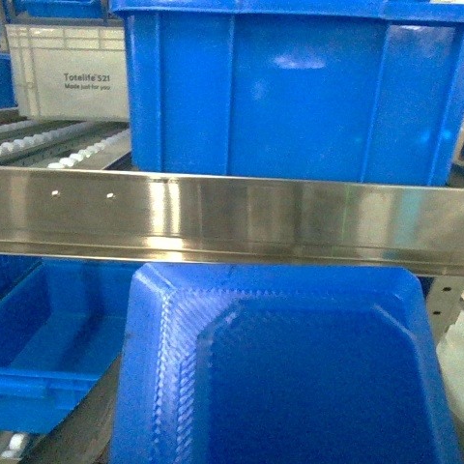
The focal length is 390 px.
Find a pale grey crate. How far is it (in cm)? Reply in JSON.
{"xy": [68, 72], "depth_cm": 97.7}
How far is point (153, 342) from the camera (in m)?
0.07
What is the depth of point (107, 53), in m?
0.96
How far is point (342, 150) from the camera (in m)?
0.38
